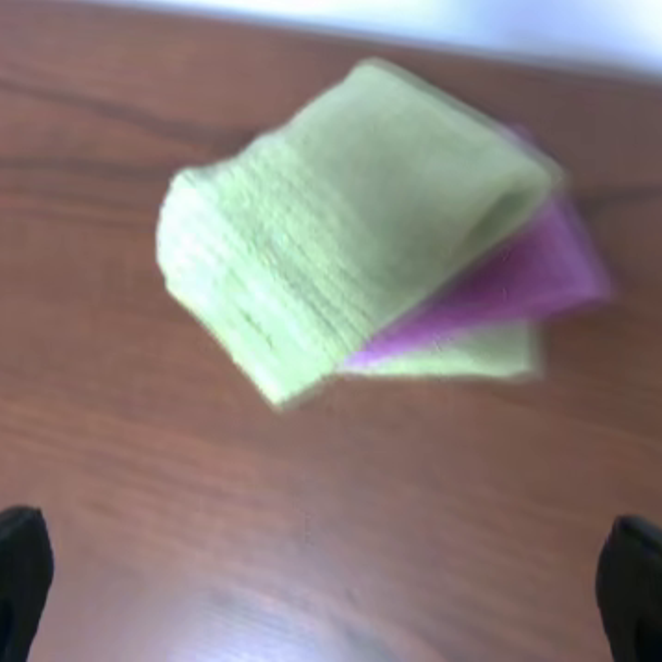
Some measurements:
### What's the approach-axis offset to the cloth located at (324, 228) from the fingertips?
0.184 metres.

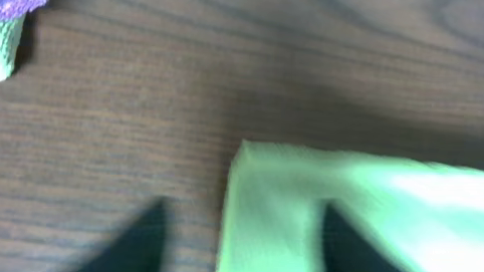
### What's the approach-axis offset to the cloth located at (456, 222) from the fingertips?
0.077 metres.

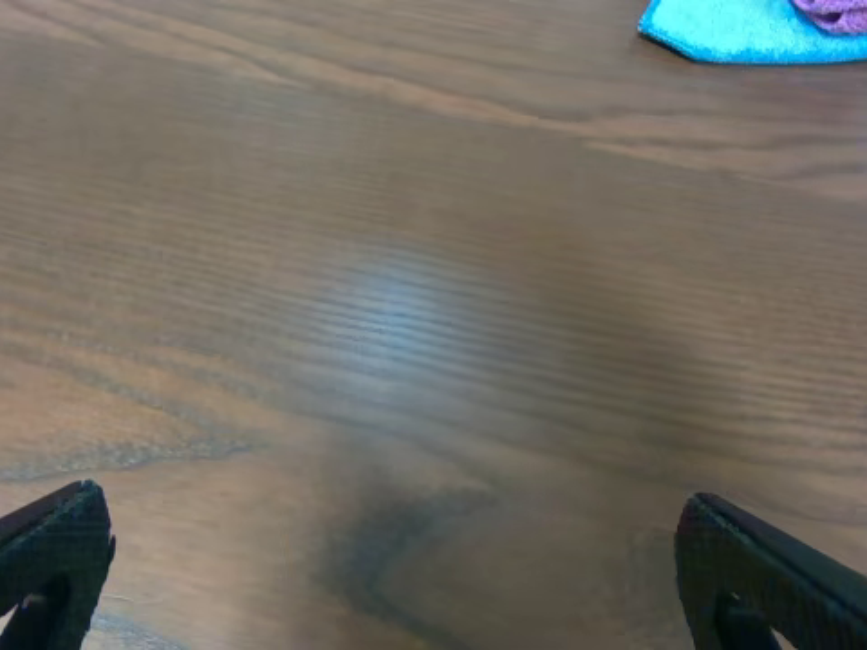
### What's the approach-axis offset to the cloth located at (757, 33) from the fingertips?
0.295 metres.

